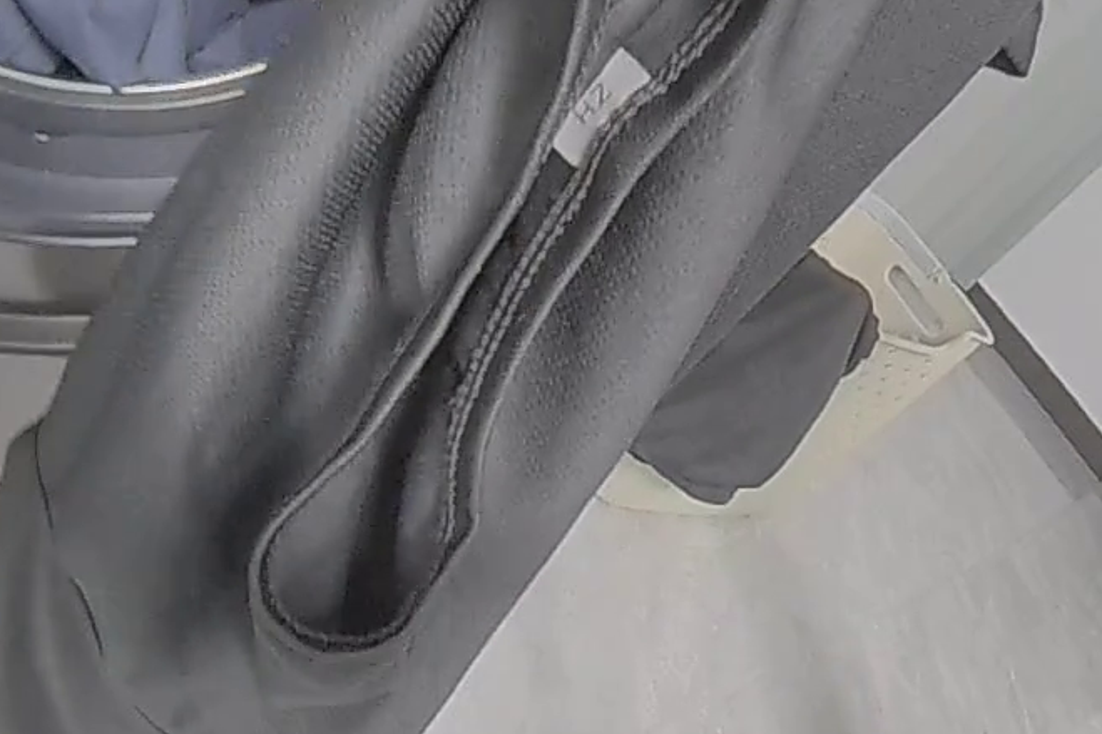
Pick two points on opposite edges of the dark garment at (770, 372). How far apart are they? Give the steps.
Actual size ≈ 23.0 cm
Edge pixels: (675, 487), (850, 278)
Apparent size = √((850 − 675)² + (487 − 278)²) = 273 px
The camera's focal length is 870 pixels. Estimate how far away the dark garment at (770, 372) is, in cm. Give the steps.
Depth = focal length × actual size / apparent size = 870 × 23.0 / 273 = 73.3 cm
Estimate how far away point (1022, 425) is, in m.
2.085
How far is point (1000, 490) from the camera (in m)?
1.693
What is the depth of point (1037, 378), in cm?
232.1
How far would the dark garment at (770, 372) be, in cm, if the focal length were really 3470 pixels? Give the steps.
Depth = focal length × actual size / apparent size = 3470 × 23.0 / 273 = 292.3 cm
